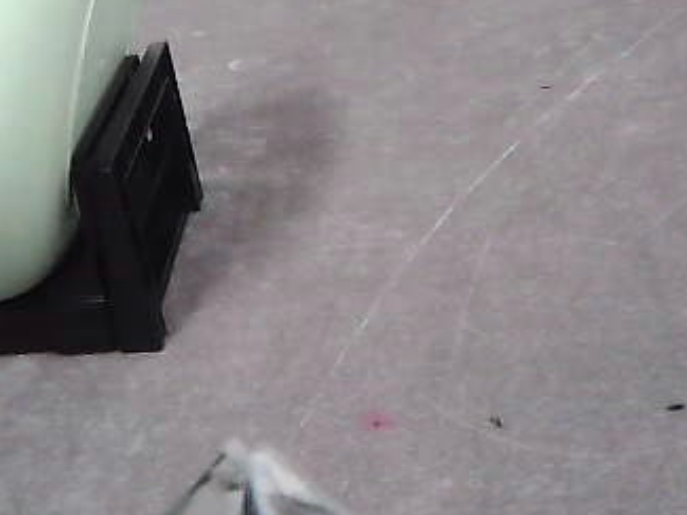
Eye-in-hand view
Depth of the spot at <409, 140> from the viewer? A rough figure will do.
Answer: 47 centimetres
Determine the distance from the spot at <506, 342> to the spot at <216, 140>. A rough figure will do.
Answer: 23 centimetres
What's the depth to the spot at <506, 342>? A rough figure will do.
Answer: 33 centimetres
Do you think the spot at <58, 503> or the spot at <216, 140> is closer to the camera?
Answer: The spot at <58, 503>
What's farther from the viewpoint: the spot at <597, 355> or the spot at <650, 72>?
Answer: The spot at <650, 72>
